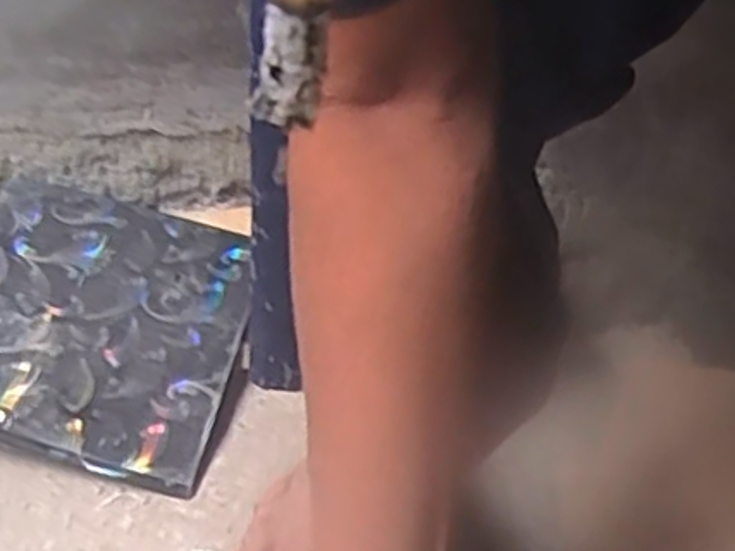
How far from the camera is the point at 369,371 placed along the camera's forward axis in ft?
1.116

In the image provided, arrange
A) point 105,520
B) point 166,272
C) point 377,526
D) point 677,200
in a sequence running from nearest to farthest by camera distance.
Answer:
1. point 377,526
2. point 105,520
3. point 166,272
4. point 677,200

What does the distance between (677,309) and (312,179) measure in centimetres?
67.1

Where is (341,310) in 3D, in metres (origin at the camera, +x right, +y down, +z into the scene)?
(-0.009, 0.012, 0.346)

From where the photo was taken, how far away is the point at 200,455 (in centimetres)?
62.1

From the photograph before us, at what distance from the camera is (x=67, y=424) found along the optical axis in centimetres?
61.6

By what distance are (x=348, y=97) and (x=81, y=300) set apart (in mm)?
375

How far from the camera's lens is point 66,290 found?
2.218ft

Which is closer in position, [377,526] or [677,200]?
[377,526]

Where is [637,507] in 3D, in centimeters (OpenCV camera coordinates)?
(22.2, 19.1, 82.1)

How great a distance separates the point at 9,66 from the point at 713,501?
653 mm

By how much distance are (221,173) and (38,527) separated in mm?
330

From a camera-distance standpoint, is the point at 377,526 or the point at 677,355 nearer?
the point at 377,526

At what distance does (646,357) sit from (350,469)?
2.295 ft

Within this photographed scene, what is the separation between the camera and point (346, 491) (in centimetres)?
33.0

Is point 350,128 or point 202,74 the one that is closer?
point 350,128

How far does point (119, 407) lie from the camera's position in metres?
0.626

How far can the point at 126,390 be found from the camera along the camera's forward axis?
2.079 feet

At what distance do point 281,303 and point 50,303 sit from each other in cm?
24.2

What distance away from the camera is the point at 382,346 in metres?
0.342

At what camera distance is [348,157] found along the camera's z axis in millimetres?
358

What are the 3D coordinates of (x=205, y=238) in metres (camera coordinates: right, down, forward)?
(-0.119, -0.027, 0.724)

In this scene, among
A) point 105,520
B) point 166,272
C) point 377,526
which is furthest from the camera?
point 166,272
